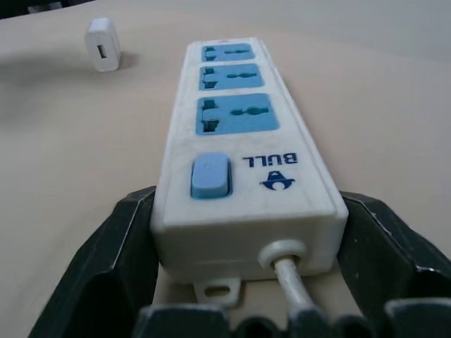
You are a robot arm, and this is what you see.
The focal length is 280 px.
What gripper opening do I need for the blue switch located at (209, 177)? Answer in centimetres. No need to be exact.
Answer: 1 centimetre
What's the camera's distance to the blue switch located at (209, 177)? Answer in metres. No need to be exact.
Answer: 0.08 metres
